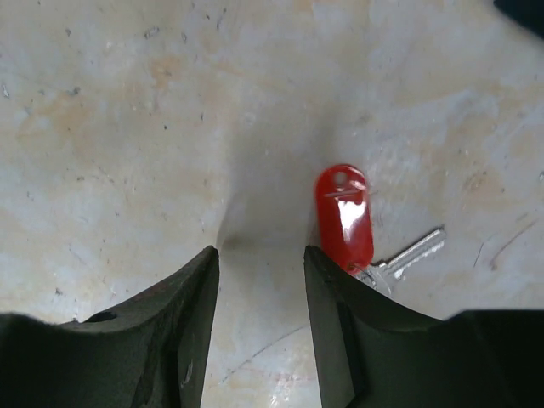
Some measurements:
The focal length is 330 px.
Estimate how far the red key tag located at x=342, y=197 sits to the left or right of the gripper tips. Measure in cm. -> 3.4 to the right
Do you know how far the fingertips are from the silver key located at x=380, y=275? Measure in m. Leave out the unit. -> 0.054
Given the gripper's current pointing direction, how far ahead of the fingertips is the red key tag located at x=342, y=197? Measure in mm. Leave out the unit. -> 13
